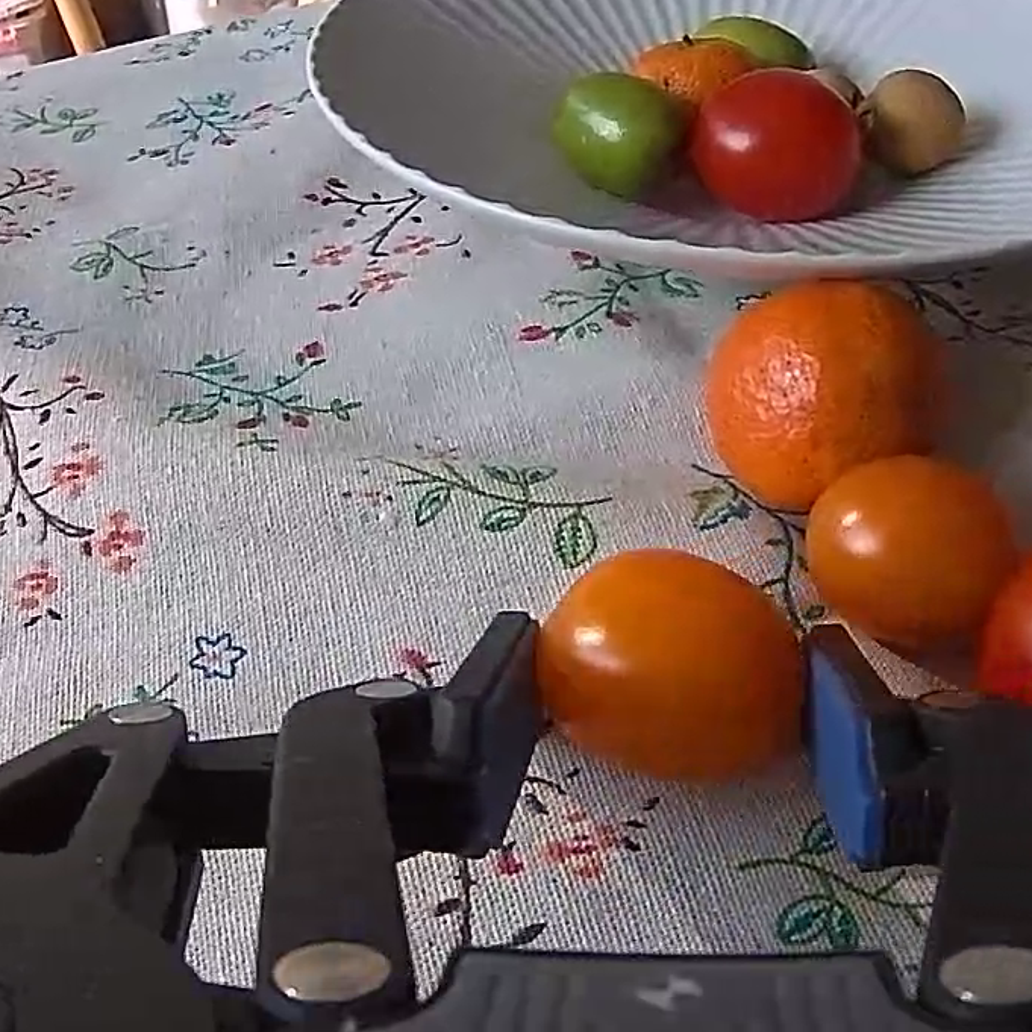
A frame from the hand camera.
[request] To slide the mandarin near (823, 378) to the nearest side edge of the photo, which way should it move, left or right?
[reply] right
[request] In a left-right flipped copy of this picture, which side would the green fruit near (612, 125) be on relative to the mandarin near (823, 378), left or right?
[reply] right
